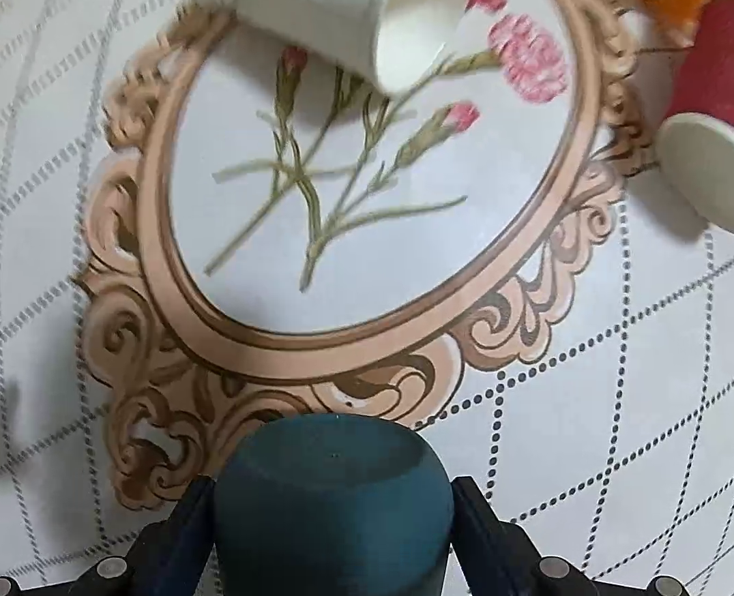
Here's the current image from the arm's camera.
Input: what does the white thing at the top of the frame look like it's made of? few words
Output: Paper, or possibly plastic
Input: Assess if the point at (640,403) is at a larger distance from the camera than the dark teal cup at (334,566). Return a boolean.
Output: True
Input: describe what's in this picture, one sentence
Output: A gripper holds a dark teal cup-like object over a tablecloth printed with pink flowers in an ornate oval frame, with a white cup at the top and a red one at the right edge.
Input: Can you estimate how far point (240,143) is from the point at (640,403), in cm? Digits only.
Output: 20.1
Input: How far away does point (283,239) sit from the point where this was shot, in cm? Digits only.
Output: 15.3
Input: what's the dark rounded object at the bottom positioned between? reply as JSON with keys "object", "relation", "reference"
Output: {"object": "dark teal cup-like object", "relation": "between", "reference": "black gripper fingers"}
